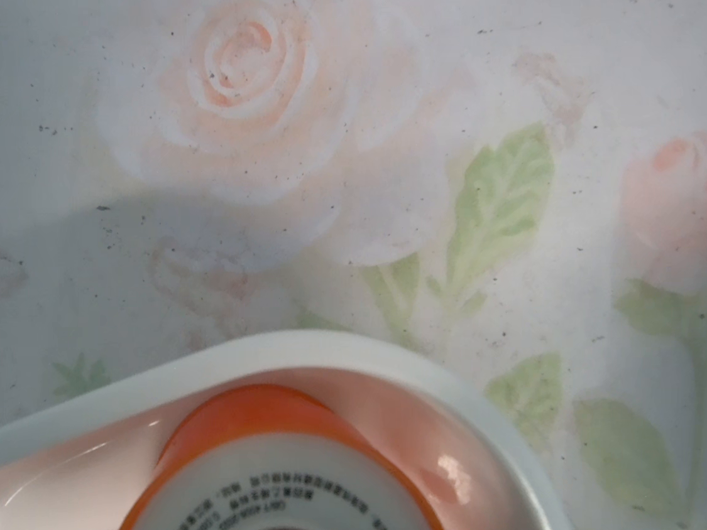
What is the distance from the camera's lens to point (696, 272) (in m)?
0.168

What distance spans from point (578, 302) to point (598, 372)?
23mm

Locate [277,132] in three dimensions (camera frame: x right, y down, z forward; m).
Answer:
(-0.025, -0.038, 0.135)

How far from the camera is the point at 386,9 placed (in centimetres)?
14.6

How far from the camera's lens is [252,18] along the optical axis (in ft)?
0.442

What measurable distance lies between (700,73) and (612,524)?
14.3cm

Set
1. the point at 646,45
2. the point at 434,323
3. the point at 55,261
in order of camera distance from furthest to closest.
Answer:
the point at 646,45 → the point at 434,323 → the point at 55,261

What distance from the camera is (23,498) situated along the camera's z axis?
0.340 ft

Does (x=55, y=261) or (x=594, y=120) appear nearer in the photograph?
(x=55, y=261)

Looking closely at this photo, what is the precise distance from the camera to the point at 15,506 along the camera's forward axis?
0.338 feet

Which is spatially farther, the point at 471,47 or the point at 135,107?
the point at 471,47

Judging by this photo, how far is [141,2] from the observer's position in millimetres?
126

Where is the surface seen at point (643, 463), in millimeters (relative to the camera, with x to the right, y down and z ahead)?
(95, 64, 160)

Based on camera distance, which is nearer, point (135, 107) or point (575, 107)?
point (135, 107)

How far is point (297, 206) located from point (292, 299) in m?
0.028

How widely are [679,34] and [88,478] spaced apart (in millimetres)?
230

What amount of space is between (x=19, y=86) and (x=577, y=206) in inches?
7.08

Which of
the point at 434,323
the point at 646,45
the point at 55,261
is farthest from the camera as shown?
the point at 646,45

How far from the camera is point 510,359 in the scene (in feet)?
0.492

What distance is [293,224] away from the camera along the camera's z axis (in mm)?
134

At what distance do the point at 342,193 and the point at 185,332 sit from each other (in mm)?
64

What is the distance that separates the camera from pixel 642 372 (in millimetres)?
162

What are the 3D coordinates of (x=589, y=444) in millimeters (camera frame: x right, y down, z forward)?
(76, 57, 155)
